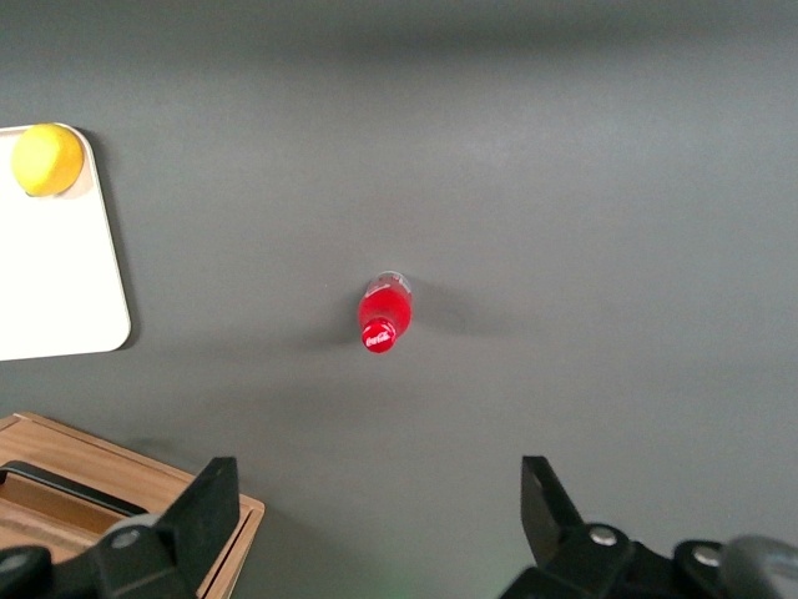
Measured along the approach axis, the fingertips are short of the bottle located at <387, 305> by 30 centimetres.
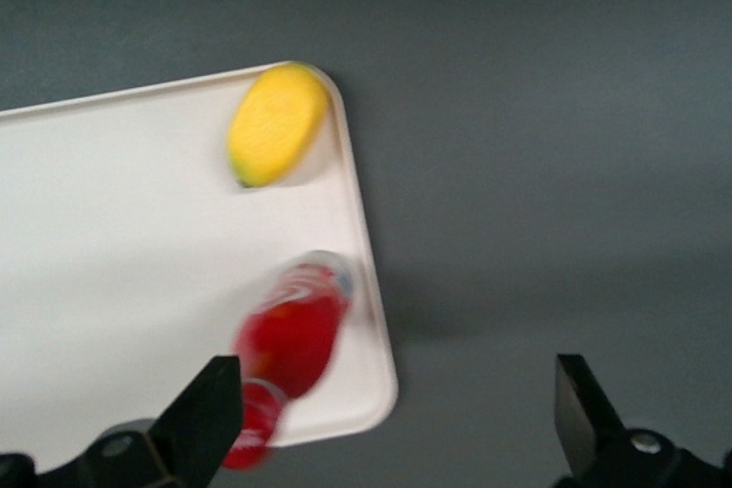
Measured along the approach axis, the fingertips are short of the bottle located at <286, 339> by 10 centimetres.
